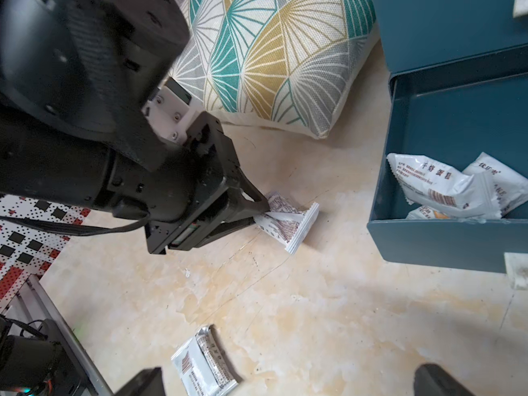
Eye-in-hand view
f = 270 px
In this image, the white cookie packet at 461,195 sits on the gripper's right.
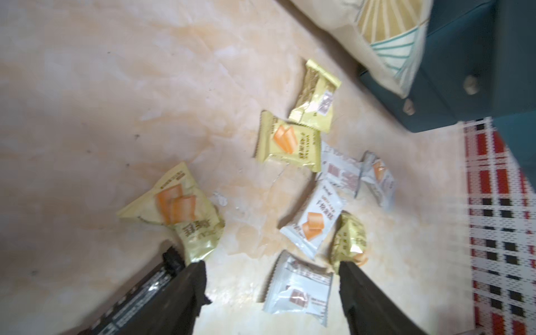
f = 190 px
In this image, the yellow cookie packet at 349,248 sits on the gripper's right.
